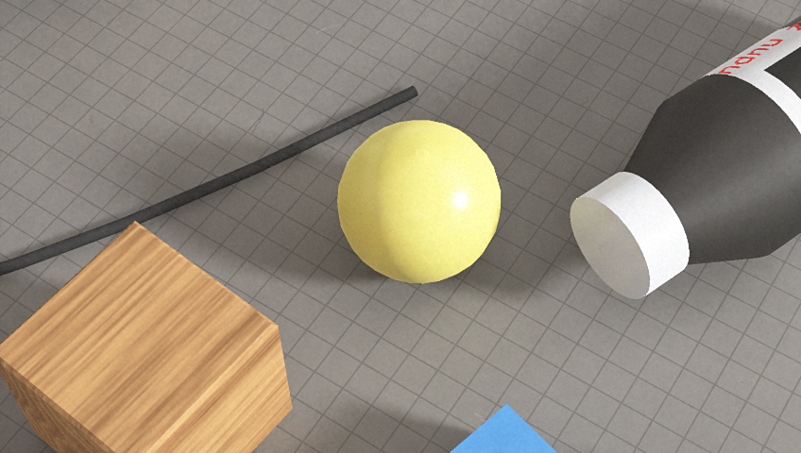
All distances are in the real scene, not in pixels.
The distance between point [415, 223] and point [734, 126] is 8.2 cm.
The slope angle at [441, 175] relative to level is 23°.
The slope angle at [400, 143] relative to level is 16°.
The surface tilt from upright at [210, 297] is 90°.
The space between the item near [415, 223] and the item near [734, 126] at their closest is 1.8 cm.
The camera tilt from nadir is 33°.
